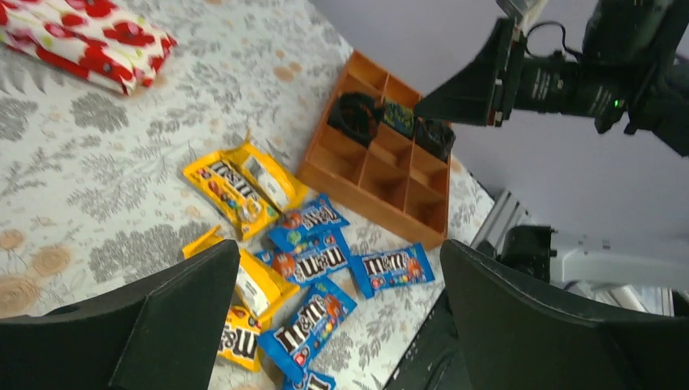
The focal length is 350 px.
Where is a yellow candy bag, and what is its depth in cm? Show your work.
Position in the image: (242, 329)
Edge pixels: (238, 363), (250, 313)
Apparent size = sqrt((250 - 238)^2 + (363 - 313)^2) = 51 px
Physical size: about 5.0 cm
Depth = focal length * physical size / apparent size = 350 * 5.0 / 51 = 34.3 cm
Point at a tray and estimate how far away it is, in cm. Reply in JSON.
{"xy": [386, 179], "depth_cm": 60.5}
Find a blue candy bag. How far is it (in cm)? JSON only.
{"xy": [292, 343], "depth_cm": 37.4}
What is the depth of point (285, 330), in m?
0.378
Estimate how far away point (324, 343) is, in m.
0.407
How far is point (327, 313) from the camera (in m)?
0.425
